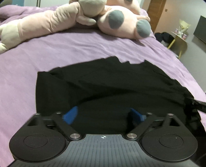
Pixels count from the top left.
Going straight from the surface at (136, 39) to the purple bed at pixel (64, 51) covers 17.2 inches.
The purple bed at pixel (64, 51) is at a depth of 11.2 inches.
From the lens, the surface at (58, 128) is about 2.8 inches away.
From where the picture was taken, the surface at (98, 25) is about 17.4 inches away.
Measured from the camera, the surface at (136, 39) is 20.3 inches away.
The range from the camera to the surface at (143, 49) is 16.9 inches.
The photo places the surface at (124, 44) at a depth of 16.5 inches.
